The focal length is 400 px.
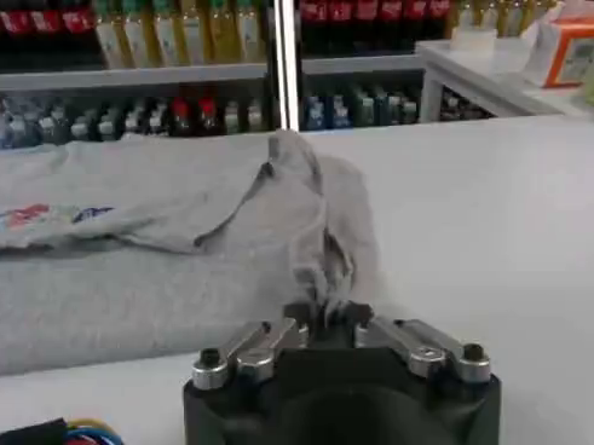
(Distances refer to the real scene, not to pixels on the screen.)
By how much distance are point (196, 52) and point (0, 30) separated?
481 millimetres

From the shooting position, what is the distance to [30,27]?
3.418 feet

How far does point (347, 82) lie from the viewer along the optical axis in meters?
1.202

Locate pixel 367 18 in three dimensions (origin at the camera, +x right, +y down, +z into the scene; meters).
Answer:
(0.194, -0.559, 1.096)

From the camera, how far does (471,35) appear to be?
0.843m

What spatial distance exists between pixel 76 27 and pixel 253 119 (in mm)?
495

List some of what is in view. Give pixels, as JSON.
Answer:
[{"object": "shirt", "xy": [321, 259]}]

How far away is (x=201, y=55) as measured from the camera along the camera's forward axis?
1.113 metres

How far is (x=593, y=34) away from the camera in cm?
53.0

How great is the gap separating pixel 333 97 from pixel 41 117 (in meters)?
0.829

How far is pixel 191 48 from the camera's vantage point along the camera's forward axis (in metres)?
1.099

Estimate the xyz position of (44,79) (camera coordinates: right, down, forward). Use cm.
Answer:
(-67.3, -38.2, 110.5)

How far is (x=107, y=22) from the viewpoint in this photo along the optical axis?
1034mm

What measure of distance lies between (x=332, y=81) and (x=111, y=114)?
2.091ft

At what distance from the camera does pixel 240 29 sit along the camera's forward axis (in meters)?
1.090
